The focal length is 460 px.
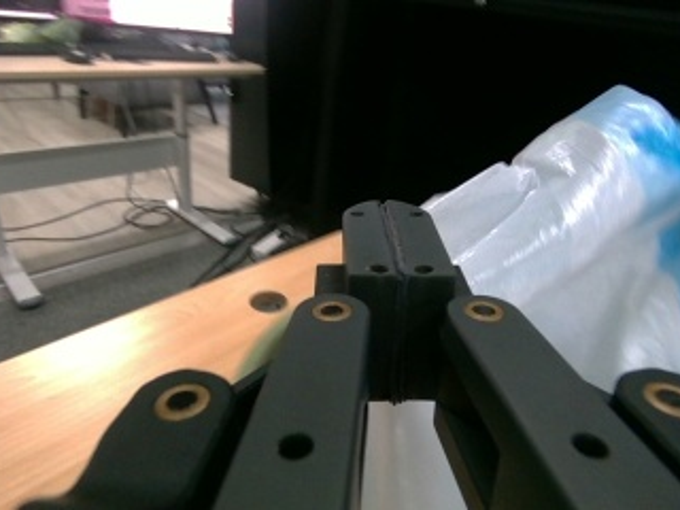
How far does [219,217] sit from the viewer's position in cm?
221.2

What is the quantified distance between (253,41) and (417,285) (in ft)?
6.083

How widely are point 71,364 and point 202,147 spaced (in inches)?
112.10

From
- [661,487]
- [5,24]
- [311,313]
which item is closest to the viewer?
[661,487]

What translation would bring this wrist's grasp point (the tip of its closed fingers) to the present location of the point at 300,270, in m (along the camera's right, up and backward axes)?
(-0.065, -0.028, -0.573)

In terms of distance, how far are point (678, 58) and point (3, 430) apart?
1.290 metres

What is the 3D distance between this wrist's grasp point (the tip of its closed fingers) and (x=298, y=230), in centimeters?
205.1

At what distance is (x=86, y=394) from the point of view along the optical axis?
1.450 feet

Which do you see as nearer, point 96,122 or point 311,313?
point 311,313

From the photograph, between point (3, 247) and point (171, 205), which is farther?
point (171, 205)

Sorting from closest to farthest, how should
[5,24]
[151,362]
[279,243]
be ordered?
[151,362] → [5,24] → [279,243]

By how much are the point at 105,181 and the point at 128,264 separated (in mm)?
876

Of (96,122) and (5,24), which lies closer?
(5,24)

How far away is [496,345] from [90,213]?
235.7 centimetres

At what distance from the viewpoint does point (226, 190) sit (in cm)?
253.3

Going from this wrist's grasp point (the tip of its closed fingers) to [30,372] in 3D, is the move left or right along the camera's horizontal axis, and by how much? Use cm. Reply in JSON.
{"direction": "left", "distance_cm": 31.1}

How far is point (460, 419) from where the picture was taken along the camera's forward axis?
79mm

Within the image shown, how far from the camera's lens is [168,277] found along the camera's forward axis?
1758 millimetres

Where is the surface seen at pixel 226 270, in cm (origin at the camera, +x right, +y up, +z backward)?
(-44.6, -6.2, -183.1)

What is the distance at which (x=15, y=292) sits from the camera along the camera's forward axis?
59.03 inches

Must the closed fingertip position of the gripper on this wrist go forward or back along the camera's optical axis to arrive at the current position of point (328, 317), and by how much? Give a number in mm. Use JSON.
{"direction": "back", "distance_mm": 33}

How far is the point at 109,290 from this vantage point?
1645mm

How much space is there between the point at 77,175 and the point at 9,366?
60.07 inches

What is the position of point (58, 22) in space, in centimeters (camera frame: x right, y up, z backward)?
(-90.6, 75.0, -150.2)

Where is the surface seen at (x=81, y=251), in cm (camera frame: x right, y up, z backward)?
(-100.8, 1.3, -182.7)

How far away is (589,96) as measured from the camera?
43.55 inches

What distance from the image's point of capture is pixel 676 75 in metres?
0.967
